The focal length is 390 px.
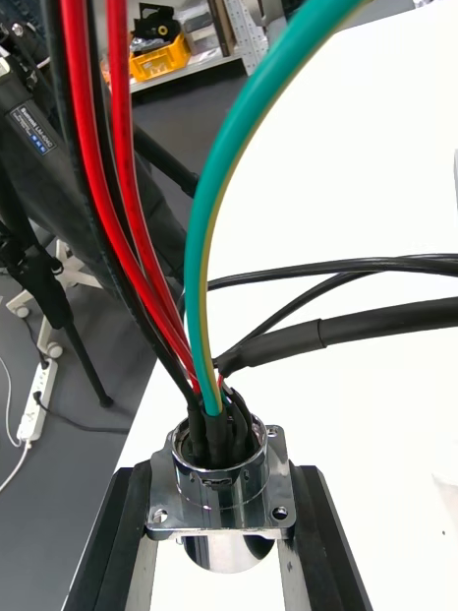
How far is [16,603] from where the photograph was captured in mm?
907

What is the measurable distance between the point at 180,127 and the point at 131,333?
1.345 metres

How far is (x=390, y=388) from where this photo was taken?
0.994 feet

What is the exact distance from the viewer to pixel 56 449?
113.9cm

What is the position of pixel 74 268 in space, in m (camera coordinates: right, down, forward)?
(-0.677, -0.164, 1.680)

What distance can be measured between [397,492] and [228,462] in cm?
22.1

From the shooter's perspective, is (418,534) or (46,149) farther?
(46,149)

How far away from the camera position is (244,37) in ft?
6.832

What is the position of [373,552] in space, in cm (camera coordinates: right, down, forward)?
(9.4, 16.0, 24.7)

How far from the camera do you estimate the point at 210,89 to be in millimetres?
2327

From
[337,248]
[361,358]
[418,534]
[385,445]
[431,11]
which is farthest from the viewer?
[431,11]

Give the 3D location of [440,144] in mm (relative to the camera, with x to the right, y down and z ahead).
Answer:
(242, -184, 436)

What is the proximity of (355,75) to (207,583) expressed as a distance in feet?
2.212

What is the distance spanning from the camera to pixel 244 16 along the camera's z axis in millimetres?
1995

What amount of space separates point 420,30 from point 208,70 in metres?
2.258

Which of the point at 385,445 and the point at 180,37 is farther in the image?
the point at 180,37

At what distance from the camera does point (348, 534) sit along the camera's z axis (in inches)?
10.15

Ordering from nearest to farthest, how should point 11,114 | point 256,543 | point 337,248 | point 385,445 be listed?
point 256,543 < point 385,445 < point 337,248 < point 11,114

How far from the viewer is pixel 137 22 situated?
2.268m

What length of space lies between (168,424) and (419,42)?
0.653 meters

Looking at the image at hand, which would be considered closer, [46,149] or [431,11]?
[46,149]

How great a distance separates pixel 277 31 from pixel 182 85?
4.199 ft

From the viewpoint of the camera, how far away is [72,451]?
1.120 meters
